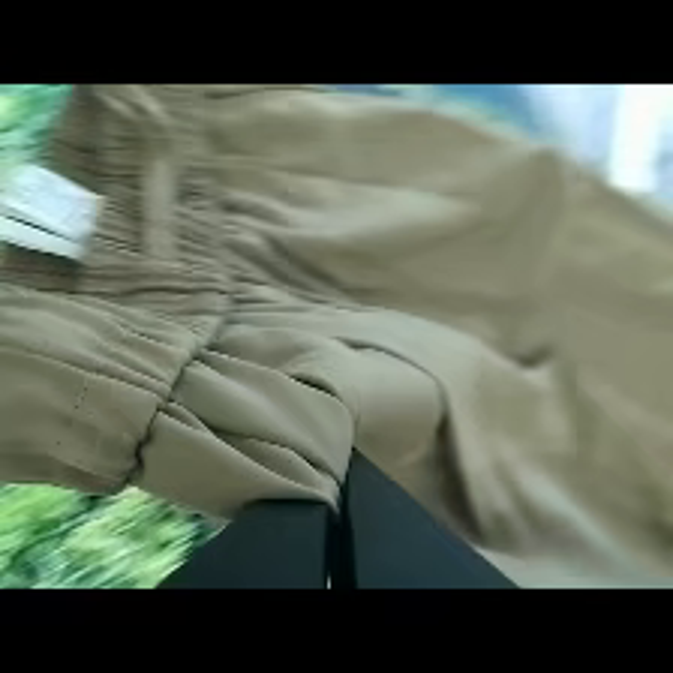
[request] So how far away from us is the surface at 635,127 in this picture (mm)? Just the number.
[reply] 587
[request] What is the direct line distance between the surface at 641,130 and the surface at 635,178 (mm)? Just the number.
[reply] 45
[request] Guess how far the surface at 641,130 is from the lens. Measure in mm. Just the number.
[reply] 589
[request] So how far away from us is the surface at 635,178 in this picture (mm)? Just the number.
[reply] 576
